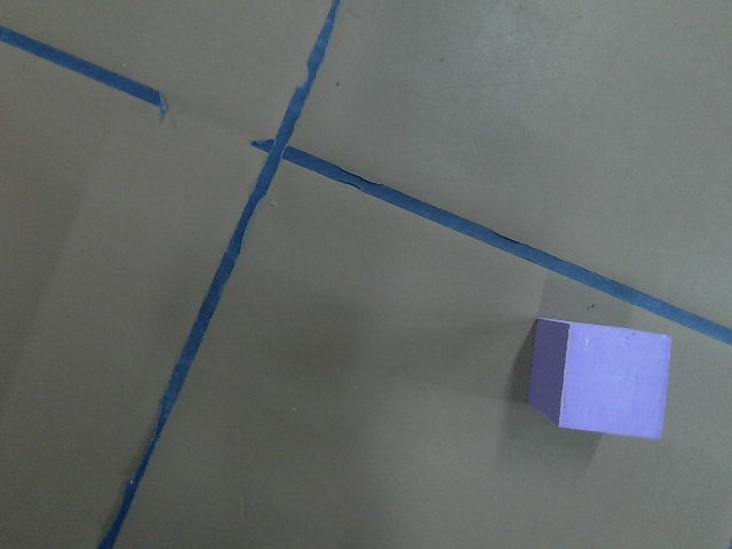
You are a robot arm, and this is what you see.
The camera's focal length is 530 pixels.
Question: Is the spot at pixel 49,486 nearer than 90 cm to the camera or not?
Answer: Yes.

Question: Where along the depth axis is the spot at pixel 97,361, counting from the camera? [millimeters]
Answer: Approx. 366 mm.

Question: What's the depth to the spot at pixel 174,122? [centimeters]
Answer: Approx. 36.7 cm.

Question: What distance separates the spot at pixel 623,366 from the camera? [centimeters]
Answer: Approx. 30.1 cm.

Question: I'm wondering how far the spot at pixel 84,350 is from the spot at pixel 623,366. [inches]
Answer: Approx. 13.7 in.

